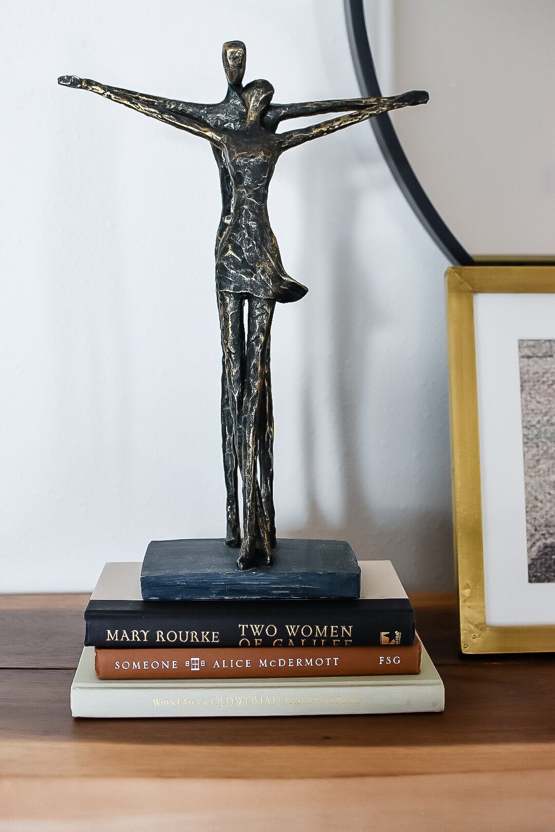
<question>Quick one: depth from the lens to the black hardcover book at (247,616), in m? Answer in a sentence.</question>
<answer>Along the camera's viewing axis, the black hardcover book at (247,616) is 0.630 m out.</answer>
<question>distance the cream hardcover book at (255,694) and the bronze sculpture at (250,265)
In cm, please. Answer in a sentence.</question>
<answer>Going straight from the cream hardcover book at (255,694) to the bronze sculpture at (250,265) covers 28.2 cm.</answer>
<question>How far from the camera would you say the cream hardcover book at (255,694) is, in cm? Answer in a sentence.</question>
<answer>From the viewpoint of this photo, the cream hardcover book at (255,694) is 61.7 cm away.</answer>
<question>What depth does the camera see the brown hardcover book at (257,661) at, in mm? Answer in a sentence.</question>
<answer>The brown hardcover book at (257,661) has a depth from the camera of 632 mm.</answer>
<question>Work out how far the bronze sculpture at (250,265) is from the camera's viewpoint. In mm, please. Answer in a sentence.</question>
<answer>The distance from the camera to the bronze sculpture at (250,265) is 640 mm.</answer>
